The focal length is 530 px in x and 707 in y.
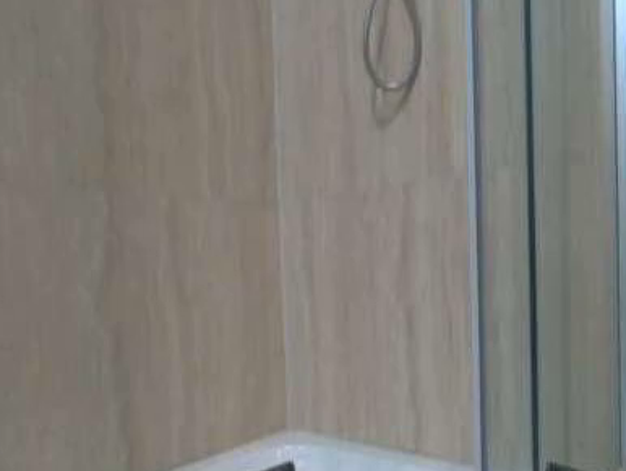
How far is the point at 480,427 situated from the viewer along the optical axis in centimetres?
52.0

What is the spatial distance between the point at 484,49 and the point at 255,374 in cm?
91.4

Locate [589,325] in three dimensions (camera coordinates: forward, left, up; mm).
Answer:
(729, -414, -100)

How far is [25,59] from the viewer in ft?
3.328

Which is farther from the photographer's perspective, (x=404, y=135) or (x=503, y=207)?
(x=404, y=135)

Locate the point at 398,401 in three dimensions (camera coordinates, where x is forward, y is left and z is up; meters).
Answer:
(1.107, -0.184, -0.272)

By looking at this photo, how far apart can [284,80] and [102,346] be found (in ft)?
2.077

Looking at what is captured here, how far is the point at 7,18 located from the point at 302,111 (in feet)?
1.913

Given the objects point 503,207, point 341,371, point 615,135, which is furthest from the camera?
point 341,371

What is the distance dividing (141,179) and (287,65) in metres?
0.423

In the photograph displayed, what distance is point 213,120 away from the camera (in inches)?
49.74

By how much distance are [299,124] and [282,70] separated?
0.384 feet

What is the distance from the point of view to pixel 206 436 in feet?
3.913

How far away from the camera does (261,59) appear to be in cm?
136.3

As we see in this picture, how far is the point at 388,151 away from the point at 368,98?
4.21 inches

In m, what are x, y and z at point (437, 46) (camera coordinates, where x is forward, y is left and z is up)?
(1.061, -0.251, 0.284)

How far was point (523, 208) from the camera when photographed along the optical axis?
1.752 ft

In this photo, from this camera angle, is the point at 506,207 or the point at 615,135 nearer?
the point at 506,207

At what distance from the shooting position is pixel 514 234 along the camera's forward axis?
53.2 centimetres

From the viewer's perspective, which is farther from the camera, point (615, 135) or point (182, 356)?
point (182, 356)

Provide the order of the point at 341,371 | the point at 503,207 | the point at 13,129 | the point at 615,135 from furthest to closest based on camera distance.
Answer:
the point at 341,371
the point at 13,129
the point at 615,135
the point at 503,207

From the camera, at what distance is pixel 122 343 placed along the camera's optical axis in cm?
108.9

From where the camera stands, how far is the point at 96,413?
104.6 cm
